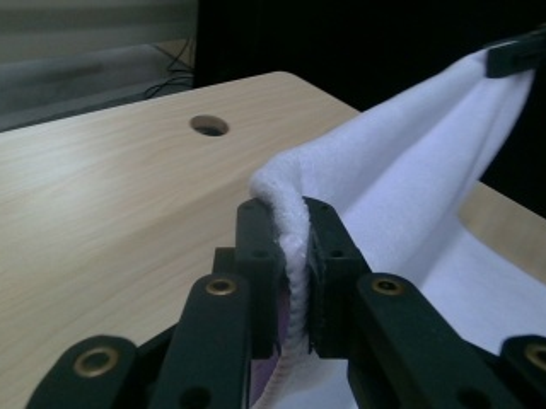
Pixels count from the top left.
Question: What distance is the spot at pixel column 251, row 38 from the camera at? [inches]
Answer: About 53.3 inches.

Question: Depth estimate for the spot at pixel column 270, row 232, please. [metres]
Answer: About 0.091 metres.

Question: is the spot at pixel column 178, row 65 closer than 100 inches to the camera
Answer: Yes.

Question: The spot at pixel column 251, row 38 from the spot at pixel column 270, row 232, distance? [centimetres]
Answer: About 140.9 centimetres.

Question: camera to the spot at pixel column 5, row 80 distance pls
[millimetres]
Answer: About 1388 millimetres.

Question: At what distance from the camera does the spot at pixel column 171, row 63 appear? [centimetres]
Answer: About 201.2 centimetres.

